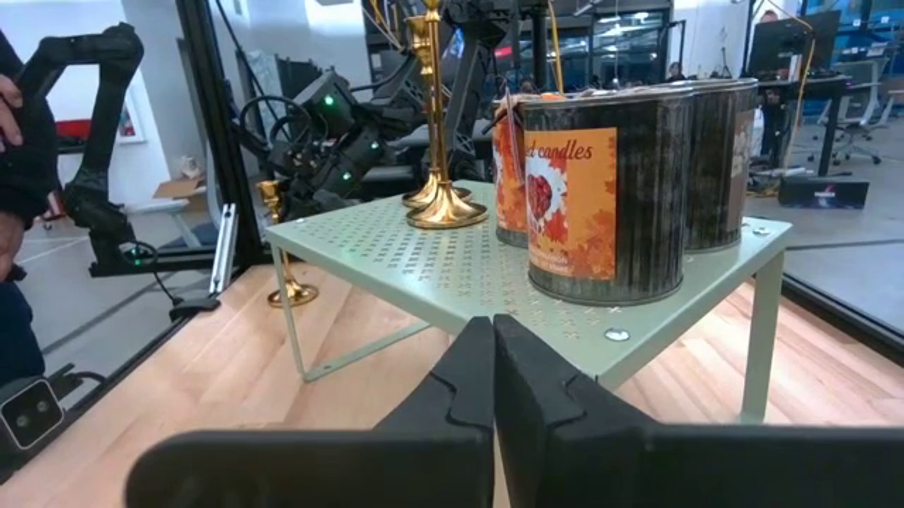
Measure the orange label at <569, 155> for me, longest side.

~5.7cm

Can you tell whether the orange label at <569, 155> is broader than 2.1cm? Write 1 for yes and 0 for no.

1

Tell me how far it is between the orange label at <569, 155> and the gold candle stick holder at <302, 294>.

~52.9cm

